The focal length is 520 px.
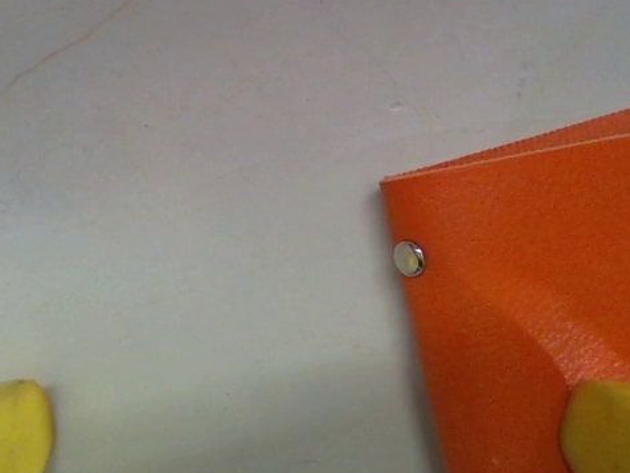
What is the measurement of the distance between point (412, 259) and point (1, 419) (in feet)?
0.232

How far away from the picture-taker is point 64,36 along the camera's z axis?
91 mm

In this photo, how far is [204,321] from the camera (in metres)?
0.097

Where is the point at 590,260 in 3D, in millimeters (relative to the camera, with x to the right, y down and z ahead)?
(47, 4, 91)

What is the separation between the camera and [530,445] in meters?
0.092

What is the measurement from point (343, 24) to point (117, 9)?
0.042 metres

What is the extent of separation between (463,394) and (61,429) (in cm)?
7.3

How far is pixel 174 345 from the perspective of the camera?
97mm

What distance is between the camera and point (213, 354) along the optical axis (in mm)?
98

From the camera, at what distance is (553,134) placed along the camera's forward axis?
9.9cm

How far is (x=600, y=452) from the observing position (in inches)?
3.40

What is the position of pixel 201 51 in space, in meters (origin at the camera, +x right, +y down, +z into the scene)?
(-0.021, -0.034, 0.093)

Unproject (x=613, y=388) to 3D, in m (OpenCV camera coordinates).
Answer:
(0.048, 0.024, 0.085)

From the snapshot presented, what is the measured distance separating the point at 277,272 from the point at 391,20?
2.03 inches

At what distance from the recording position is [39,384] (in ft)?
0.312

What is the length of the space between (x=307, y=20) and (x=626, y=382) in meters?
0.086

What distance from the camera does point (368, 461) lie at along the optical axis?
0.102 m
